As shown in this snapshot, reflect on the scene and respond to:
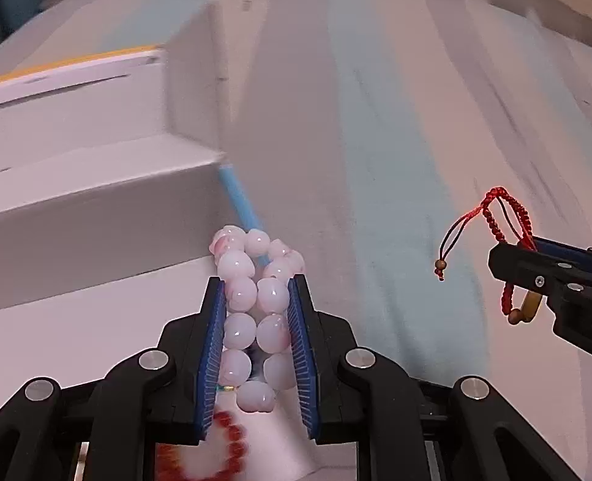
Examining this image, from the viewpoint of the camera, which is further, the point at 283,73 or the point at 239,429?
the point at 283,73

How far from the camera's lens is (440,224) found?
0.427 metres

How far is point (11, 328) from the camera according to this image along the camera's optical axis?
0.266 metres

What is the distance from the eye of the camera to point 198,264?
34.7 centimetres

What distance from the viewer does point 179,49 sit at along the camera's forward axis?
13.57 inches

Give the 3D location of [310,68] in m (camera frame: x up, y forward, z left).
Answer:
(0.295, 0.601, -0.030)

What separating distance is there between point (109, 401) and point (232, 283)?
0.204ft

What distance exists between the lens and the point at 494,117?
0.619m

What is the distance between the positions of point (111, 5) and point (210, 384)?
0.931 metres

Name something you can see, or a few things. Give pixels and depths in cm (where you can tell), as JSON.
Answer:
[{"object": "pink bead bracelet", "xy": [253, 319]}, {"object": "red bead bracelet", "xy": [207, 466]}, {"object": "open white box", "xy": [14, 350], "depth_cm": 25.6}, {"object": "long cardboard box", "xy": [65, 104], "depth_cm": 37.5}]

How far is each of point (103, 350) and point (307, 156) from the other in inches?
12.69

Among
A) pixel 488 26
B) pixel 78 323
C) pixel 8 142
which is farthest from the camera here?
pixel 488 26

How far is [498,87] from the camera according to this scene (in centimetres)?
70.1

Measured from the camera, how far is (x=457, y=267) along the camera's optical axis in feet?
1.285

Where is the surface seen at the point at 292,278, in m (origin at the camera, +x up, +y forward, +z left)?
(-0.013, 0.127, 0.001)

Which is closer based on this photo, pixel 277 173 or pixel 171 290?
pixel 171 290

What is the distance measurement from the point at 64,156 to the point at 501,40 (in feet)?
3.609

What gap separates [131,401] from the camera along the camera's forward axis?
62 millimetres
